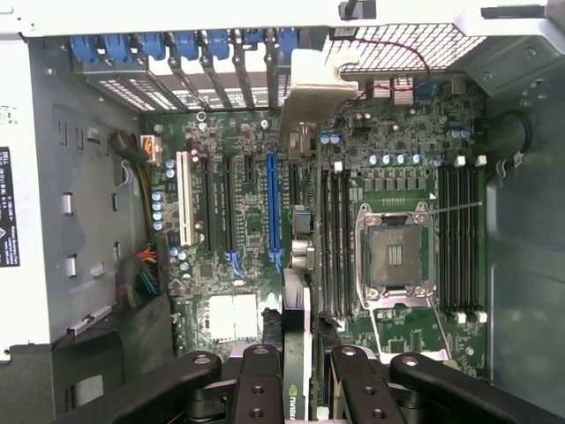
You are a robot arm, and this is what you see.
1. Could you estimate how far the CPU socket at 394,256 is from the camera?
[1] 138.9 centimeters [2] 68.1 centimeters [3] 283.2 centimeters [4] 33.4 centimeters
4
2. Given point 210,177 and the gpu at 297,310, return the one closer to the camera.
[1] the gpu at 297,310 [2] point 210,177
1
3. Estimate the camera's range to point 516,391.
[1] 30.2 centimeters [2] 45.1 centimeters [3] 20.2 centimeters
1
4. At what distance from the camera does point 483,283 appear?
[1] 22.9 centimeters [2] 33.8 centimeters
2
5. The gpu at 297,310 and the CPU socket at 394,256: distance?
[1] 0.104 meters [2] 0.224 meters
2
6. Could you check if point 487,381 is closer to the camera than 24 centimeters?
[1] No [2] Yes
1
